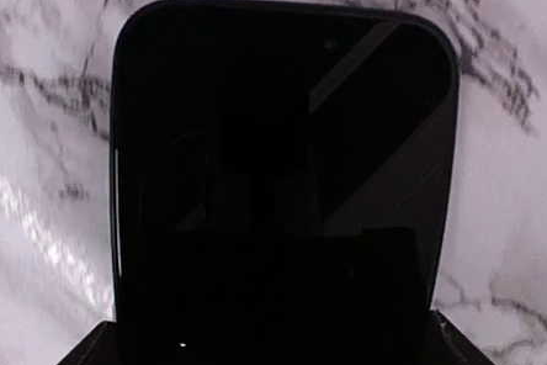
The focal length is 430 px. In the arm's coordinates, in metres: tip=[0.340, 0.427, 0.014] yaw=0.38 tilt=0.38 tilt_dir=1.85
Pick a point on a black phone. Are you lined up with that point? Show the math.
Black phone: at (281, 160)
Spot straight below the gripper: (269, 346)
Error right in the image ≈ 0.002 m
Error up in the image ≈ 0.046 m
Image right, in the arm's axes = (cos(yaw), sin(yaw)) = (cos(0.38), sin(0.38)) = (0.929, 0.371)
Image up, in the arm's axes = (-sin(yaw), cos(yaw)) = (-0.371, 0.929)
Move = error right · image right + error up · image up = 0.002 · (0.929, 0.371) + 0.046 · (-0.371, 0.929) = (-0.015, 0.043) m
New position = tip + move = (0.340, 0.427) + (-0.015, 0.043) = (0.325, 0.470) m
Distance to move = √((-0.015)² + 0.043²) = 0.046 m
Lined up (within 0.02 m)? 0.046 ≥ 0.02, so no
